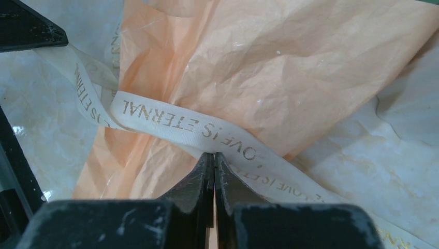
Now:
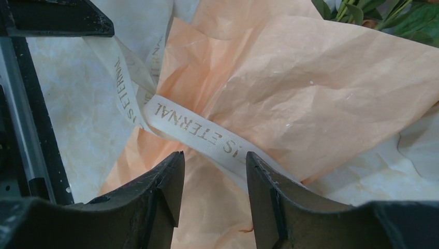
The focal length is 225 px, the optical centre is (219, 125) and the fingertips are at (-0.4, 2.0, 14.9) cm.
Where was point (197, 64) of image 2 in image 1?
[159, 47]
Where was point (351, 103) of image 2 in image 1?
[322, 70]
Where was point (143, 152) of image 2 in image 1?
[113, 148]
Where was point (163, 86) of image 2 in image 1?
[125, 78]
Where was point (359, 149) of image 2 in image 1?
[336, 118]
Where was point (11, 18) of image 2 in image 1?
out of view
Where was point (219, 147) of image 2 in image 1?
[197, 133]
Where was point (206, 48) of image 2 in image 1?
[166, 28]
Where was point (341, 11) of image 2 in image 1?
out of view
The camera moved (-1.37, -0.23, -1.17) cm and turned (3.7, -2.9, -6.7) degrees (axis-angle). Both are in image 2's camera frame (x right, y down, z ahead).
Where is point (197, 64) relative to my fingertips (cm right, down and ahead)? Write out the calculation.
Same point in image 1: (159, 47)
Lens distortion: small
Corrected for the turn = (159, 47) rotated by (-3.7, 2.9, 6.7) degrees = (180, 58)
Shift in x = 180 - 197 = -17 px
Pixels from centre = 180 - 219 = -39 px
Depth = (focal length * move right - pixels from centre * move ahead) / shift = (225 * (-1.37) - (-39) * (-1.17)) / (-17) = (-308.25 - 45.63) / (-17) = -353.88 / (-17) = 20.8 cm
Right of the camera = (x - centre x) * depth / focal length = (197 - 219) * 20.8 / 225 = -2.0 cm
Down from the camera = (y - centre y) * depth / focal length = (64 - 125) * 20.8 / 225 = -5.6 cm
From the fingertips = (right, down, depth) - fingertips = (-2.0, -5.6, 20.8) - (-0.4, 2.0, 14.9) = (-1.6, -7.6, 5.9) cm
Is that point where the fingertips would close? no
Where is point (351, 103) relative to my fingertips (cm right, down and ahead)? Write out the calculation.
Same point in image 1: (322, 70)
Lens distortion: small
Corrected for the turn = (322, 70) rotated by (-3.7, 2.9, 6.7) degrees = (340, 97)
Shift in x = 340 - 351 = -11 px
Pixels from centre = 340 - 219 = 121 px
Depth = (focal length * move right - pixels from centre * move ahead) / shift = (225 * (-1.37) - 121 * (-1.17)) / (-11) = (-308.25 - (-141.57)) / (-11) = -166.68 / (-11) = 15.2 cm
Right of the camera = (x - centre x) * depth / focal length = (351 - 219) * 15.2 / 225 = 8.9 cm
Down from the camera = (y - centre y) * depth / focal length = (103 - 125) * 15.2 / 225 = -1.5 cm
From the fingertips = (right, down, depth) - fingertips = (8.9, -1.5, 15.2) - (-0.4, 2.0, 14.9) = (9.3, -3.5, 0.3) cm
Is that point where the fingertips would close? no
